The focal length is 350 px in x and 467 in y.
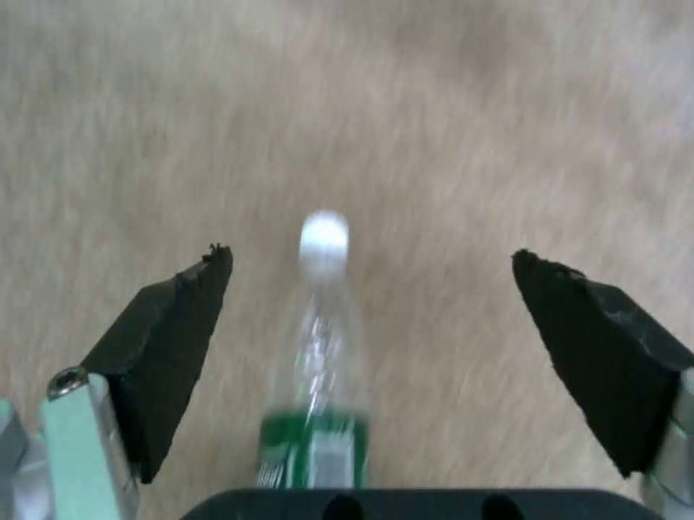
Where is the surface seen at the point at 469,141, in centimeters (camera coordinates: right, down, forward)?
(11.3, -8.3, 32.4)

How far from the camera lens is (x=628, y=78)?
16.45 inches

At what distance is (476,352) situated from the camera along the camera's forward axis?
10.73 inches

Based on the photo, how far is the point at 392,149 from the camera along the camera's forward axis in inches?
11.72

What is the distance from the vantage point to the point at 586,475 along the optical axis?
273mm

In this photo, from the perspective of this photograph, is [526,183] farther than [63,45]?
Yes

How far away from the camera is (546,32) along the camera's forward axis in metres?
0.40

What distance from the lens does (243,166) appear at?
0.26m

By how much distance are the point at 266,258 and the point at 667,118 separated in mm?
492

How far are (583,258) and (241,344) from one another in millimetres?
310

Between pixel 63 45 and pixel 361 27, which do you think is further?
pixel 361 27

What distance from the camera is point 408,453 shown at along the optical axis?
240mm

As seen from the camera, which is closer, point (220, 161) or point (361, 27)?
point (220, 161)

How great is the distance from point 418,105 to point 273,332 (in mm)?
200

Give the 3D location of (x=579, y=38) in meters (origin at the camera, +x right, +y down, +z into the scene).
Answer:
(0.274, -0.197, 0.411)

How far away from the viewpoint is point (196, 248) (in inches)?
9.20

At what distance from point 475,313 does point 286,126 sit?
18.7 cm

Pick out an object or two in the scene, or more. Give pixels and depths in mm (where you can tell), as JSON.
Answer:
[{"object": "bottle", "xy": [322, 317], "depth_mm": 247}, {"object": "green label", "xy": [318, 448]}]
